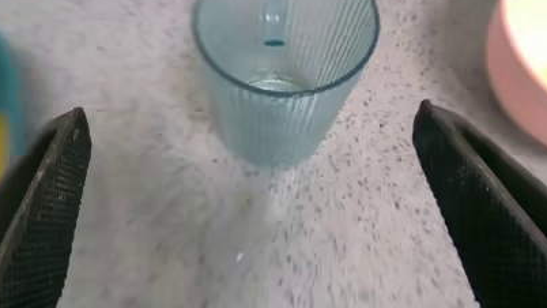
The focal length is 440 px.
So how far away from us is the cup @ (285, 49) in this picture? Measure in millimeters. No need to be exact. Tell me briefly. About 281 mm.
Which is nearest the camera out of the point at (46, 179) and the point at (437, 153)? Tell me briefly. The point at (46, 179) is closest.
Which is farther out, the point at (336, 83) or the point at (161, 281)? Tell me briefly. The point at (161, 281).
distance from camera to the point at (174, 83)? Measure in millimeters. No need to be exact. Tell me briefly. About 305 mm.
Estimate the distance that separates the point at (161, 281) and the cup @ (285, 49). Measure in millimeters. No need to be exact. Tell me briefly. About 161 mm apart.
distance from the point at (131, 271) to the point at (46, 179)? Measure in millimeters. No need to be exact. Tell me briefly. I'd say 183 mm.
